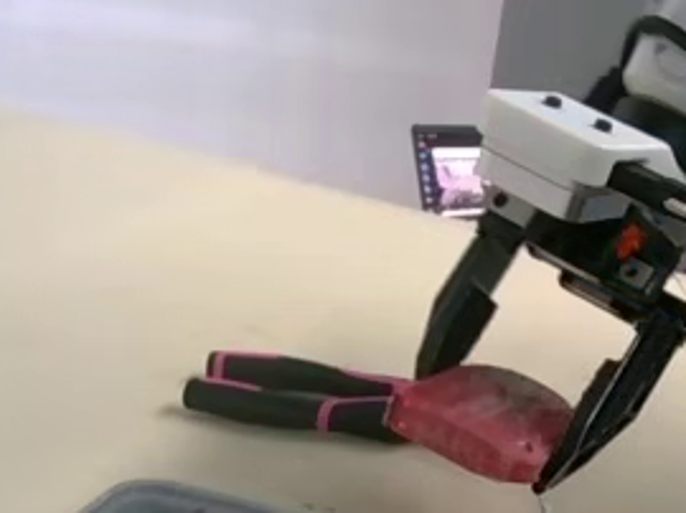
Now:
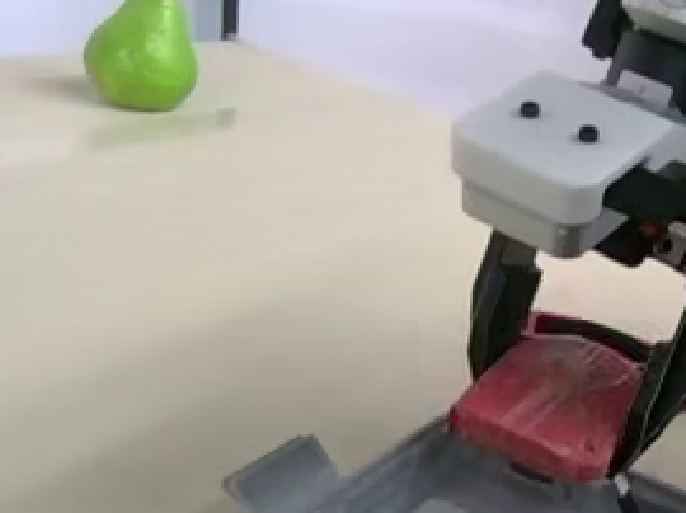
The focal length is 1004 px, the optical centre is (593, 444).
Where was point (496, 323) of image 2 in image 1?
moved
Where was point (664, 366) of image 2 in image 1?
moved
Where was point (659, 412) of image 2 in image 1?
moved
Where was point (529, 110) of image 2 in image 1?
moved
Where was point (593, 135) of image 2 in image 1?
moved
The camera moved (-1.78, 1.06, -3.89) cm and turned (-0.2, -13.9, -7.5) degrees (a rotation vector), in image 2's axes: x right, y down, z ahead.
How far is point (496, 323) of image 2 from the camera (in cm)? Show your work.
In image 1: it moved, so can't triangulate
Depth ≈ 34.9 cm
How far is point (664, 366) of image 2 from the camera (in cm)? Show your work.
In image 1: it moved, so can't triangulate
Depth ≈ 32.0 cm
